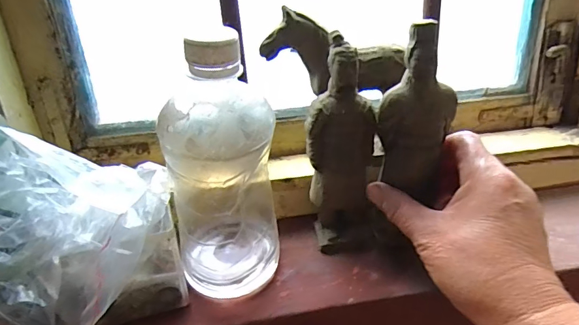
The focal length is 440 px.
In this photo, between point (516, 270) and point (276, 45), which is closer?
point (516, 270)

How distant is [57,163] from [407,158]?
208mm

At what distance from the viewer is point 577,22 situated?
37.4 cm

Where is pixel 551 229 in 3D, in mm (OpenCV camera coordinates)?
(207, 53, 345)

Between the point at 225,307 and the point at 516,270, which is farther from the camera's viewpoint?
the point at 225,307

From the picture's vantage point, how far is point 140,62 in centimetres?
42.1

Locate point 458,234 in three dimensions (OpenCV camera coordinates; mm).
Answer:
(99, 42, 256)

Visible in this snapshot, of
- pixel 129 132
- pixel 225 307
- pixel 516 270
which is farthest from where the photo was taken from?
pixel 129 132

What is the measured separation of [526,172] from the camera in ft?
1.229

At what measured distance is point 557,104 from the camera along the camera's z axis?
0.394 m

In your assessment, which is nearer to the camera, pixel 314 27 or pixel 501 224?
pixel 501 224

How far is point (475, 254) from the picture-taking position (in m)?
0.243

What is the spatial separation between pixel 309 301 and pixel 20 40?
0.919ft

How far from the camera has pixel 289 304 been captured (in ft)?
0.960

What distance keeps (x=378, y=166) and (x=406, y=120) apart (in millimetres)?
51

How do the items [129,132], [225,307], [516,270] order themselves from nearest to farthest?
[516,270], [225,307], [129,132]

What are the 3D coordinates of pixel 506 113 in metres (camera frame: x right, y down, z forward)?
(0.201, -0.045, 0.404)

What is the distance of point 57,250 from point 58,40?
16.8cm

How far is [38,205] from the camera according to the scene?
0.227m

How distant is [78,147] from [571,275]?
1.265 feet

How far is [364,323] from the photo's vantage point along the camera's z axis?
0.326 metres

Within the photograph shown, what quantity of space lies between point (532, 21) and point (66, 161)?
0.381m

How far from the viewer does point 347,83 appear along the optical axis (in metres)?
0.280
